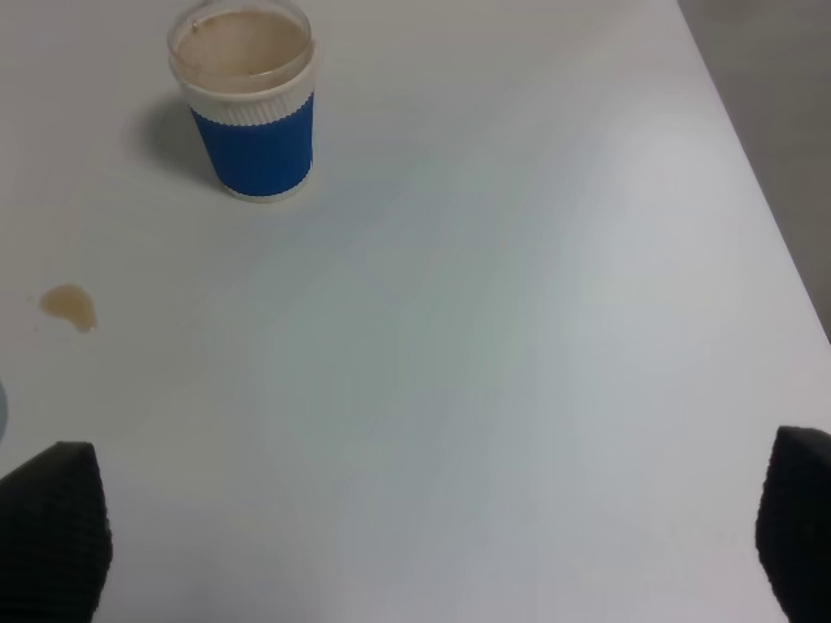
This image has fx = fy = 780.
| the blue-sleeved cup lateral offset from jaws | 99 mm to the left |
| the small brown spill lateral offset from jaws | 184 mm to the left |
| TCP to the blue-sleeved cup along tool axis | 361 mm |
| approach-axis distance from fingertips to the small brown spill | 285 mm |
